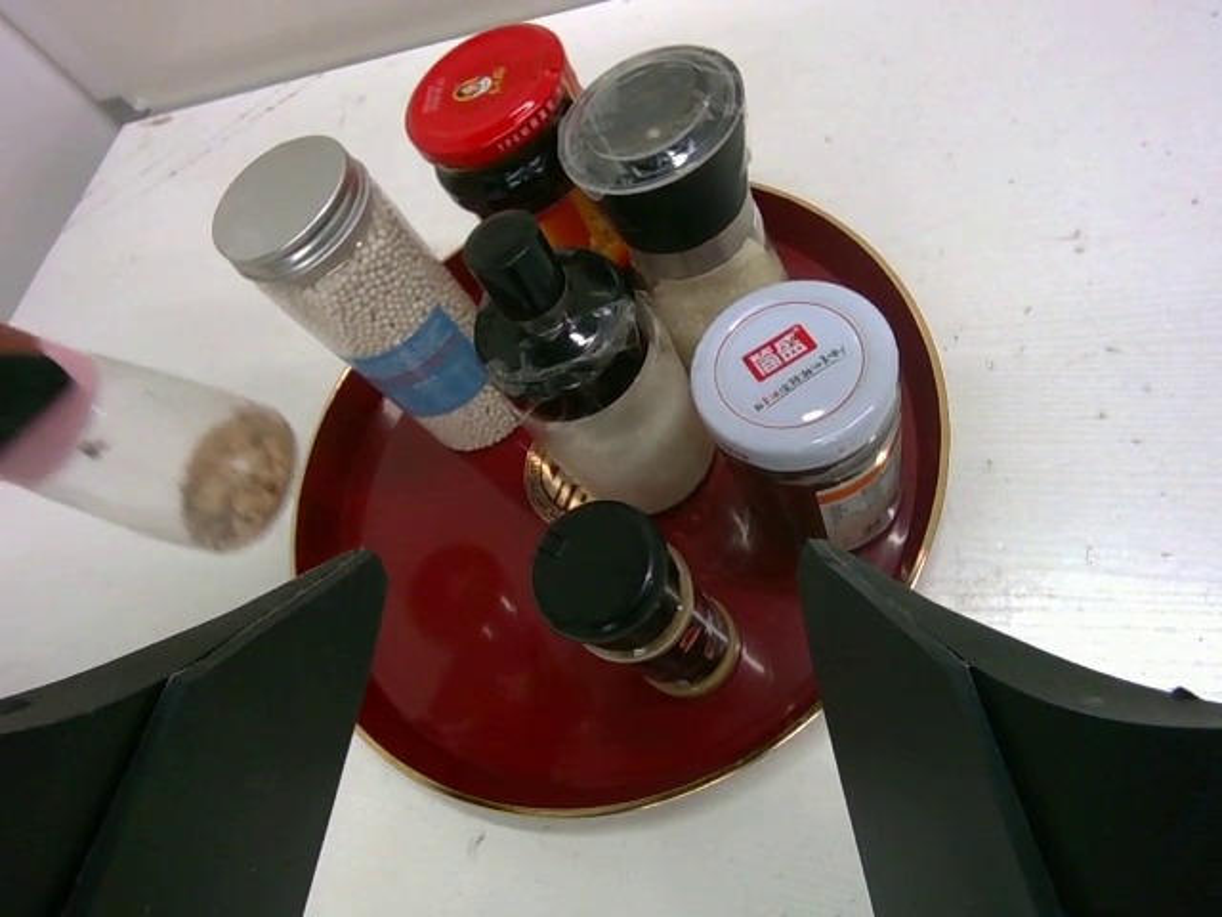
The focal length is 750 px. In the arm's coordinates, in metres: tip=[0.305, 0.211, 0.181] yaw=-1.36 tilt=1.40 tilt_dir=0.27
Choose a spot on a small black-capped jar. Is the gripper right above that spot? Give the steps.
Small black-capped jar: at (617, 591)
Spot straight below the gripper: (756, 713)
Gap right in the image: about -0.015 m
Gap up in the image: about 0.013 m
Image right, in the arm's axes = (cos(yaw), sin(yaw)) = (cos(-1.36), sin(-1.36)) = (0.209, -0.978)
Image up, in the arm's axes = (-sin(yaw), cos(yaw)) = (0.978, 0.209)
Move = gap right * image right + gap up * image up = -0.015 * (0.209, -0.978) + 0.013 * (0.978, 0.209) = (0.010, 0.017) m
New position = tip + move = (0.305, 0.211) + (0.010, 0.017) = (0.315, 0.228) m
Length of the move = sqrt(0.010^2 + 0.017^2) = 0.01972 m
Lined up (within 0.02 m)? 0.01972 < 0.02, so yes
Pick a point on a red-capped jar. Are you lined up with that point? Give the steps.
Red-capped jar: at (485, 113)
Spot straight below the gripper: (756, 713)
Gap right in the image: about -0.047 m
Gap up in the image: about 0.182 m
Image right, in the arm's axes = (cos(yaw), sin(yaw)) = (cos(-1.36), sin(-1.36)) = (0.209, -0.978)
Image up, in the arm's axes = (-sin(yaw), cos(yaw)) = (0.978, 0.209)
Move = gap right * image right + gap up * image up = -0.047 * (0.209, -0.978) + 0.182 * (0.978, 0.209) = (0.168, 0.084) m
New position = tip + move = (0.305, 0.211) + (0.168, 0.084) = (0.473, 0.295) m
Length of the move = sqrt(0.168^2 + 0.084^2) = 0.188 m
Lined up (within 0.02 m)? 0.188 >= 0.02, so no
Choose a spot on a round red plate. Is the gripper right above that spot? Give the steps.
Round red plate: at (489, 707)
Spot straight below the gripper: (756, 713)
Gap right in the image: about -0.112 m
Gap up in the image: about 0.011 m
Image right, in the arm's axes = (cos(yaw), sin(yaw)) = (cos(-1.36), sin(-1.36)) = (0.209, -0.978)
Image up, in the arm's axes = (-sin(yaw), cos(yaw)) = (0.978, 0.209)
Move = gap right * image right + gap up * image up = -0.112 * (0.209, -0.978) + 0.011 * (0.978, 0.209) = (-0.013, 0.112) m
New position = tip + move = (0.305, 0.211) + (-0.013, 0.112) = (0.292, 0.323) m
Length of the move = sqrt((-0.013)^2 + 0.112^2) = 0.113 m
Lined up (within 0.02 m)? 0.113 >= 0.02, so no
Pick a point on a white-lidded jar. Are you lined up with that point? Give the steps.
White-lidded jar: at (795, 371)
Spot straight below the gripper: (756, 713)
Gap right in the image: about 0.040 m
Gap up in the image: about 0.076 m
Image right, in the arm's axes = (cos(yaw), sin(yaw)) = (cos(-1.36), sin(-1.36)) = (0.209, -0.978)
Image up, in the arm's axes = (-sin(yaw), cos(yaw)) = (0.978, 0.209)
Move = gap right * image right + gap up * image up = 0.040 * (0.209, -0.978) + 0.076 * (0.978, 0.209) = (0.083, -0.023) m
New position = tip + move = (0.305, 0.211) + (0.083, -0.023) = (0.388, 0.188) m
Length of the move = sqrt(0.083^2 + (-0.023)^2) = 0.086 m
Lined up (within 0.02 m)? 0.086 >= 0.02, so no
